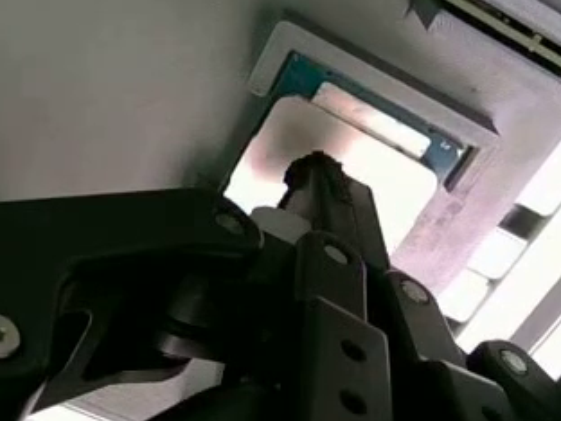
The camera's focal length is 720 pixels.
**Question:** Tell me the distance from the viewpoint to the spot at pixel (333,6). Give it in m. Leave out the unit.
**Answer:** 0.164

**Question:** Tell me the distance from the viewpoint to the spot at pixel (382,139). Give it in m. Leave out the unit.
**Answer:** 0.164

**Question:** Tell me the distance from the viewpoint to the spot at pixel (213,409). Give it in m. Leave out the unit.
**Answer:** 0.084

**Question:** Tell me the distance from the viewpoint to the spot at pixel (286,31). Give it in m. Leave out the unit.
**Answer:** 0.155

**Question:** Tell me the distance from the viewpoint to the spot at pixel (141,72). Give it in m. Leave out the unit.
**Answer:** 0.173

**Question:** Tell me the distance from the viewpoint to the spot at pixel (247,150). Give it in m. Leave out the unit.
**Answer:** 0.164

